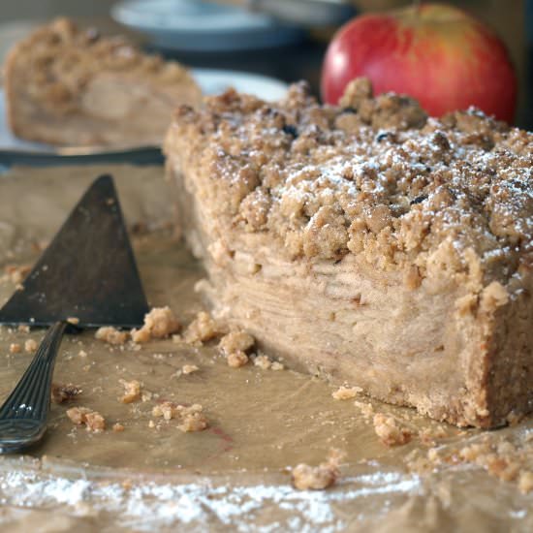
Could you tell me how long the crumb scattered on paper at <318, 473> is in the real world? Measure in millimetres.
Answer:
It's about 17 millimetres long.
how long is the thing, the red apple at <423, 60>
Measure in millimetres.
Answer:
About 79 millimetres.
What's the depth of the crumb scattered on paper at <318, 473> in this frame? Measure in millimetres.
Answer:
Around 388 millimetres.
